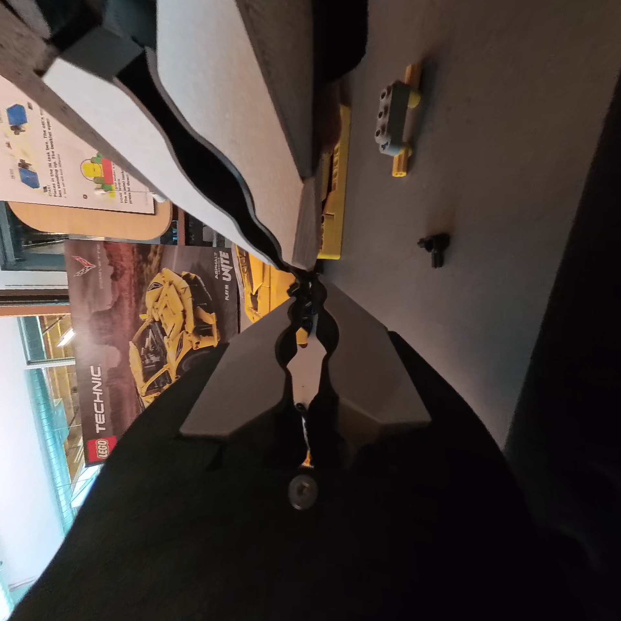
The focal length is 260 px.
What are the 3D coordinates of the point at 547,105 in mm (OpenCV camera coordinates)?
(79, -68, 87)

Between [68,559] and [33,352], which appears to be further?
[33,352]

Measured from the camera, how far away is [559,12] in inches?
3.28

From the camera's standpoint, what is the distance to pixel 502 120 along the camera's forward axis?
3.89 inches

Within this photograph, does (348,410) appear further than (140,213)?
No

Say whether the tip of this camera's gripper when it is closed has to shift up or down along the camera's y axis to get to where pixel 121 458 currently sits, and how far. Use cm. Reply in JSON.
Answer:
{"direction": "down", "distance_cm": 4.8}

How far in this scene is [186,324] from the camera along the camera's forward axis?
0.483m

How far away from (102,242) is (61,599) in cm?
51.1

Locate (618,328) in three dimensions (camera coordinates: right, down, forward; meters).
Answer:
(0.074, 0.004, 0.062)

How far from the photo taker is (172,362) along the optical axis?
0.479 metres

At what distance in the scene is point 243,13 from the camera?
0.045m

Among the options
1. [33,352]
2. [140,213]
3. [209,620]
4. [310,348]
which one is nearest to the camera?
[209,620]

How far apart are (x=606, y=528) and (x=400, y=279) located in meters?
0.111

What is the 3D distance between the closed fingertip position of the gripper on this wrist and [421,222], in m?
0.067

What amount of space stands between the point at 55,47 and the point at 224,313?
0.466 meters

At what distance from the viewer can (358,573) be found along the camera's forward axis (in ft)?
0.133

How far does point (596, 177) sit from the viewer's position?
69 mm

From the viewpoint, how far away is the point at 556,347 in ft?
0.248

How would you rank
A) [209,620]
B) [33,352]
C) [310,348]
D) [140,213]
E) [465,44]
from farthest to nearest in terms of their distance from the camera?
1. [33,352]
2. [140,213]
3. [310,348]
4. [465,44]
5. [209,620]

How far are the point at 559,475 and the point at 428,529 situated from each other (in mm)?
58

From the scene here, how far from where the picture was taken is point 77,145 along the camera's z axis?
1.246ft

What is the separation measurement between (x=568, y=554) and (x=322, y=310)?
0.101 m

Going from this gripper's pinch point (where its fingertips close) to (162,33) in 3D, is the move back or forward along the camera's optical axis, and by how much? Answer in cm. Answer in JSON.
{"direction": "back", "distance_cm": 10.2}

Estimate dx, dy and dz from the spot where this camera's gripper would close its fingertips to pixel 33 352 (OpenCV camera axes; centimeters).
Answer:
(-340.3, 53.3, 305.1)

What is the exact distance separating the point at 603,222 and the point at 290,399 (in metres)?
0.094

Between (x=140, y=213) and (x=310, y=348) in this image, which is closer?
(x=310, y=348)

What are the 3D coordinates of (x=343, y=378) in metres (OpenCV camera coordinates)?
(0.010, 0.020, 0.078)
